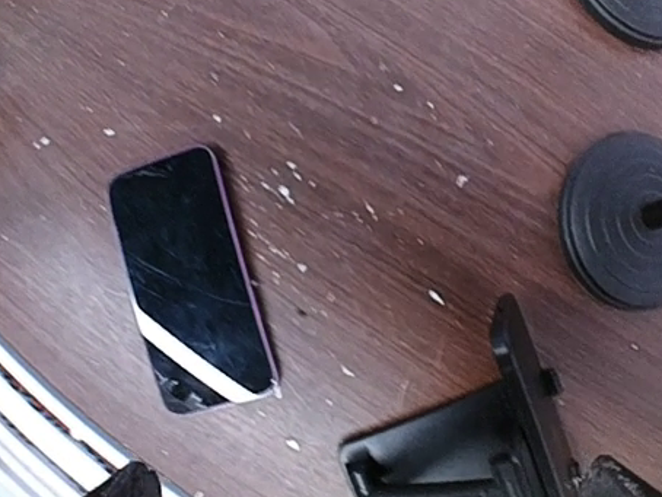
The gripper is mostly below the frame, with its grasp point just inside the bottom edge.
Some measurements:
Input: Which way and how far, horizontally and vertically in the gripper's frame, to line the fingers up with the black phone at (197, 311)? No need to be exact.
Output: Shift 9 cm left and 6 cm down.
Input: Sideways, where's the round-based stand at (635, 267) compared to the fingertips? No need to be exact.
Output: Just about 16 cm right.
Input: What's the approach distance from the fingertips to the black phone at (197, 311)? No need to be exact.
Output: 16 cm forward.
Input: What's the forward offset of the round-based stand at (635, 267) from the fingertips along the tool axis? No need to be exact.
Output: 17 cm forward.
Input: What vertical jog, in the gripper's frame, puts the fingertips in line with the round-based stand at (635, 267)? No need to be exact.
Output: It's 4 cm down.
